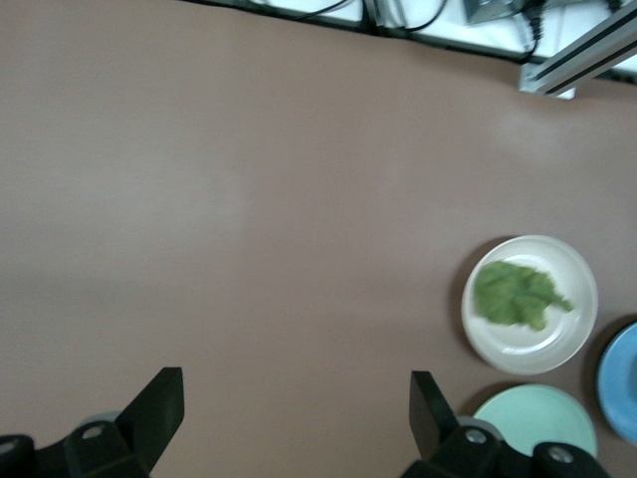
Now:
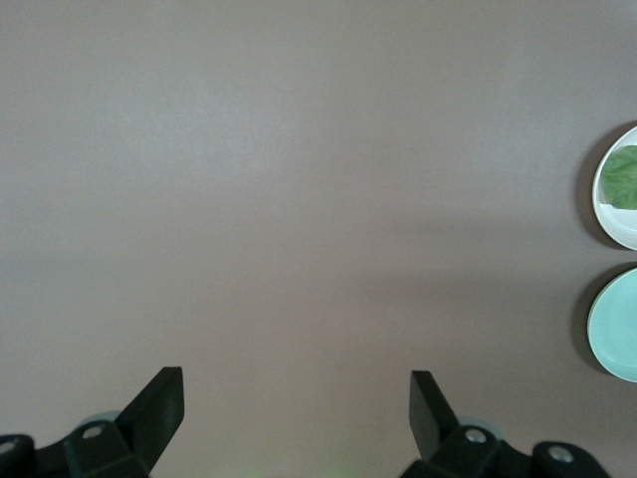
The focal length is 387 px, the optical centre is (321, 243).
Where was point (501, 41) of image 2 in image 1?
[373, 149]
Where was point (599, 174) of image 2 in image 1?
[470, 289]
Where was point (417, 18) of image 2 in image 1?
[291, 119]
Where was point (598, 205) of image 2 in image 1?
[470, 320]
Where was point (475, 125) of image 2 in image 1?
[347, 229]
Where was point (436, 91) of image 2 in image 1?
[308, 191]
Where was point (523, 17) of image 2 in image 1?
[394, 129]
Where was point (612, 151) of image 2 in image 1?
[481, 266]
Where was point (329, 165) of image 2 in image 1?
[191, 259]
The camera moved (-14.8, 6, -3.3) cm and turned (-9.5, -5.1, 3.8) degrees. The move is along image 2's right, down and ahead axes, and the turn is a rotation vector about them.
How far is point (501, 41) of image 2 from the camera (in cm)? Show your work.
Same point in image 1: (373, 149)
Lens distortion: small
Corrected for the turn = (373, 149) rotated by (9.5, 5.1, -3.8) degrees = (404, 71)
Disparity in x = 404 - 501 = -97 px
Pixels from centre = 404 - 321 = 83 px
Depth = (focal length · move right - pixels from centre · move ahead) / disparity = (387 · (-14.8) - 83 · (-3.3)) / (-97) = (-5727.6 - (-273.9)) / (-97) = -5453.7 / (-97) = 56.2 cm
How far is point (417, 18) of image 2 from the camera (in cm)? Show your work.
Same point in image 1: (291, 119)
Lens distortion: small
Corrected for the turn = (291, 119) rotated by (9.5, 5.1, -3.8) degrees = (314, 46)
Disparity in x = 314 - 417 = -103 px
Pixels from centre = 314 - 321 = -7 px
Depth = (focal length · move right - pixels from centre · move ahead) / disparity = (387 · (-14.8) - (-7) · (-3.3)) / (-103) = (-5727.6 - 23.1) / (-103) = -5750.7 / (-103) = 55.8 cm
